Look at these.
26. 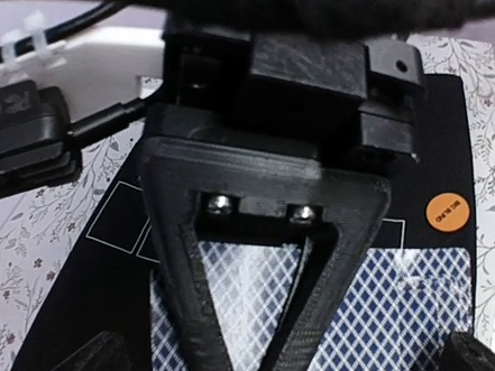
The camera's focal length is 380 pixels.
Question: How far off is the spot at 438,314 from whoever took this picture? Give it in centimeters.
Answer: 9.9

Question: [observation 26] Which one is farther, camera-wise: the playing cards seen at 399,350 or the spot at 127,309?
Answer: spot at 127,309

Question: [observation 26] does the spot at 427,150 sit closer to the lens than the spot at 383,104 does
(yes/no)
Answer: no

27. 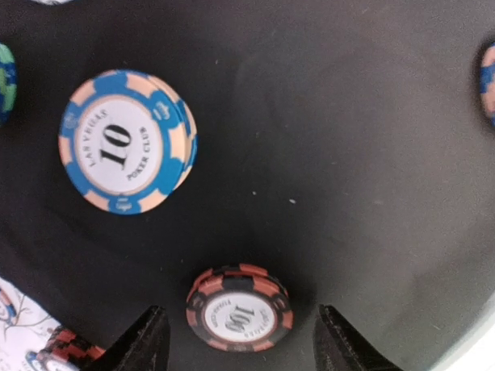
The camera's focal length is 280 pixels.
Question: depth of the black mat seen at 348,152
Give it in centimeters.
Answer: 8.3

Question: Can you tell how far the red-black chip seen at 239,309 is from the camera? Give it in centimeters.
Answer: 9.1

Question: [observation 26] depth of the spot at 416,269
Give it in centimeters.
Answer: 10.4

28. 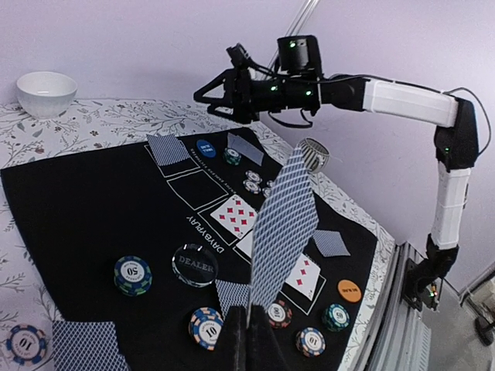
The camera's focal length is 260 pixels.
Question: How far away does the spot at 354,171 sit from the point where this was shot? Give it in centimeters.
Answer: 80.6

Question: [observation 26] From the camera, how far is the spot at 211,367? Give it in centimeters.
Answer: 8.9

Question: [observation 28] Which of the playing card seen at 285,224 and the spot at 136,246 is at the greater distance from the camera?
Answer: spot at 136,246

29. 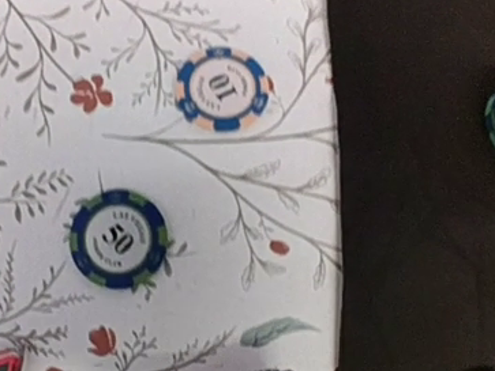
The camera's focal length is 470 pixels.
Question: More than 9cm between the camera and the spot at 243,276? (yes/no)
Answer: yes

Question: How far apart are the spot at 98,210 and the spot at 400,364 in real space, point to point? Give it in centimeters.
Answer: 14.0

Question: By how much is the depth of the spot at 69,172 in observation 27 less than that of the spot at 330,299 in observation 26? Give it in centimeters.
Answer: 2.5

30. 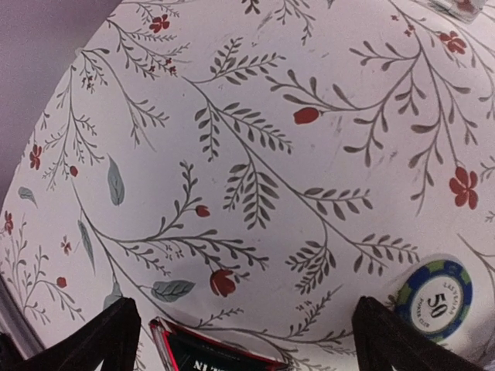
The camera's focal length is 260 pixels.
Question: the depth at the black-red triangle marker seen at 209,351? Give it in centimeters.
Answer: 10.3

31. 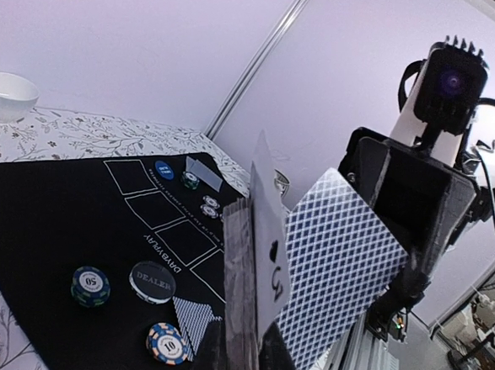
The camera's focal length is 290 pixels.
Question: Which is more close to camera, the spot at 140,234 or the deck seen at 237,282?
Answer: deck seen at 237,282

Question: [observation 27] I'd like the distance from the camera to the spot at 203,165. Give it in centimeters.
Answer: 8.5

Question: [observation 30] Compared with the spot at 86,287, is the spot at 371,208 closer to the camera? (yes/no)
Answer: yes

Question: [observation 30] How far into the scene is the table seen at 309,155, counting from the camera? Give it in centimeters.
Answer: 10.5

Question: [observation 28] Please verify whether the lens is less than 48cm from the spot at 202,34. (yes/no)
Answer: no

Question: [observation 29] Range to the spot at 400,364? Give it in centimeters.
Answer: 17.8

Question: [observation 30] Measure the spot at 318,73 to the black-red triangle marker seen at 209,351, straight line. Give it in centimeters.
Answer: 13.5

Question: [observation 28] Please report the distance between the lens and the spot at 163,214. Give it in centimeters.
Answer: 36.3

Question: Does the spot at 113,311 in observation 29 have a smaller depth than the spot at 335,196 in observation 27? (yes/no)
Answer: no

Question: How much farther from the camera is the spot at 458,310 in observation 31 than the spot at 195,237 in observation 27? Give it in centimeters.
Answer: 57.8

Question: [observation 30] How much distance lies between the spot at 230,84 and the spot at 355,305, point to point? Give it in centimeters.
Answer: 11.2

